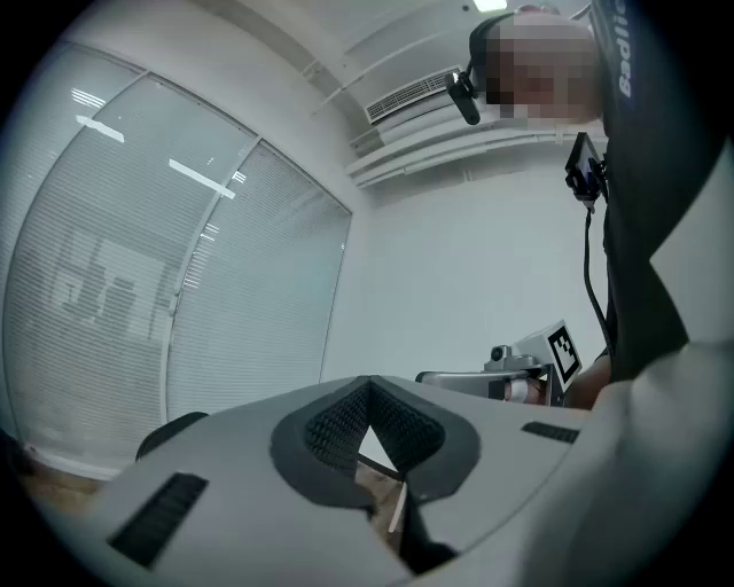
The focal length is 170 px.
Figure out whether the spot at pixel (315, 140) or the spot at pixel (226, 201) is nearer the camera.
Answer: The spot at pixel (226, 201)
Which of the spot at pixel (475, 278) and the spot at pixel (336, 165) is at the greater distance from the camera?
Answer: The spot at pixel (336, 165)
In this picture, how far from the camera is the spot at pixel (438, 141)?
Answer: About 135 cm
